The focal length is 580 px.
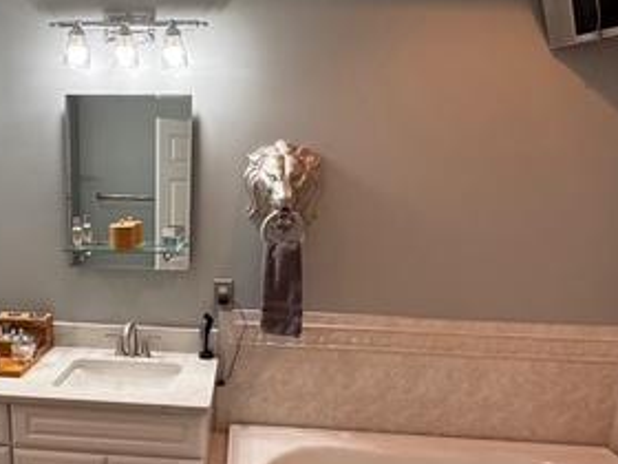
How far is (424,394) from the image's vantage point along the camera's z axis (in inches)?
97.3

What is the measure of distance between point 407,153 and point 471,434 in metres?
1.16

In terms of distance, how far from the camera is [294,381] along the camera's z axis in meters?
2.41

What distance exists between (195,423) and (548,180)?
62.7 inches

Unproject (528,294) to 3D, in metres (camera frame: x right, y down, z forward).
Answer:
(0.81, 0.26, 2.49)

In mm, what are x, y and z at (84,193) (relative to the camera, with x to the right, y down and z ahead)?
(-934, -160, 2285)

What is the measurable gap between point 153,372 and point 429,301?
114cm

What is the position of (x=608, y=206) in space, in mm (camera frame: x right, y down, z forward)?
(1050, -68, 2479)

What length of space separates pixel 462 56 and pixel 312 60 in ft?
1.77

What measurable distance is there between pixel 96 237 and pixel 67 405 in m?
0.75

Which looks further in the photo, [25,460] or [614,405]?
[614,405]

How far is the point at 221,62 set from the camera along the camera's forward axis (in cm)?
231

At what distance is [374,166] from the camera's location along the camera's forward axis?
2405 mm

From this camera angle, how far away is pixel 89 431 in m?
1.86

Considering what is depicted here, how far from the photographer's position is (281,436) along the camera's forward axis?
2.31 meters

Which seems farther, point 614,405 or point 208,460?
point 614,405

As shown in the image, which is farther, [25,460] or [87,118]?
[87,118]

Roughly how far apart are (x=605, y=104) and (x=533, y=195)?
1.25 feet

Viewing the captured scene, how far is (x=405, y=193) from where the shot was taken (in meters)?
2.42

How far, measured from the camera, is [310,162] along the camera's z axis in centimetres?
230

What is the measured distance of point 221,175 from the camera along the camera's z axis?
235 centimetres
